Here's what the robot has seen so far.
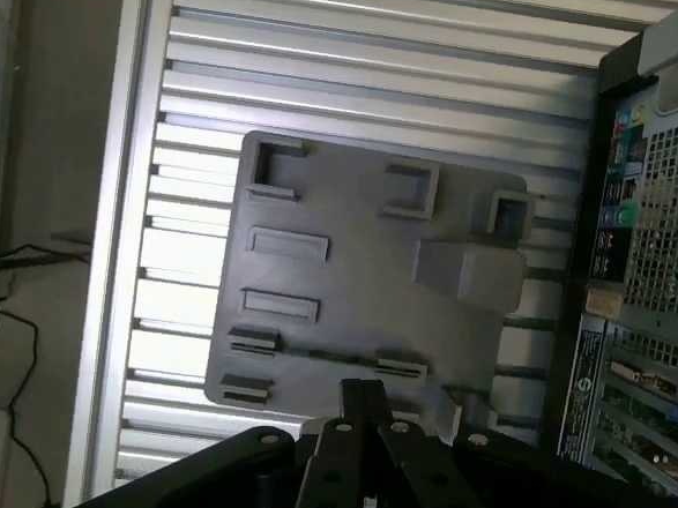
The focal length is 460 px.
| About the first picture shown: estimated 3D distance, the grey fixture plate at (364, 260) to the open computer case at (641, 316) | 0.181 m |
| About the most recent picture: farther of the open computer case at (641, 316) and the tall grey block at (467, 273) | the open computer case |
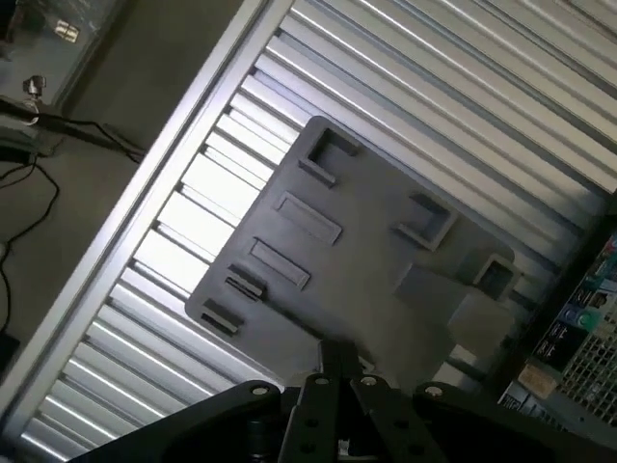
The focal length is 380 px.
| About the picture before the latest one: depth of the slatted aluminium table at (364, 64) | 0.348 m |
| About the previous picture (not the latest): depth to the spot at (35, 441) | 1.208 m |
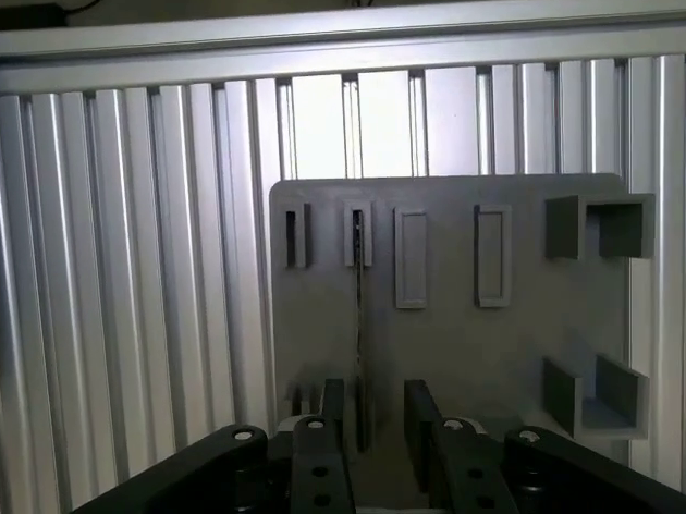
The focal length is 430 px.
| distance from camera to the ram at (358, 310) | 0.254 m |
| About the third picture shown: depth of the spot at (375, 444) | 0.260 m |
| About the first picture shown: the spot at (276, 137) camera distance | 0.302 m |
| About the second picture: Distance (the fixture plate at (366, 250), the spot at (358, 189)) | 0.053 m |
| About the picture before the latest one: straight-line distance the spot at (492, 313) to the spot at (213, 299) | 0.222 m |
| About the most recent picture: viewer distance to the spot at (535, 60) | 0.253 m |
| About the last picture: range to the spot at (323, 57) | 0.256 m |
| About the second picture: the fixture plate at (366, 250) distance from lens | 0.327 m |
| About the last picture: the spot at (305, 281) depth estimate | 0.255 m |
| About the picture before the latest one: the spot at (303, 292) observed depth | 0.327 m |
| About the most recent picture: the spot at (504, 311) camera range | 0.251 m |
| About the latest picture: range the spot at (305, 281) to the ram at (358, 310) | 0.036 m |
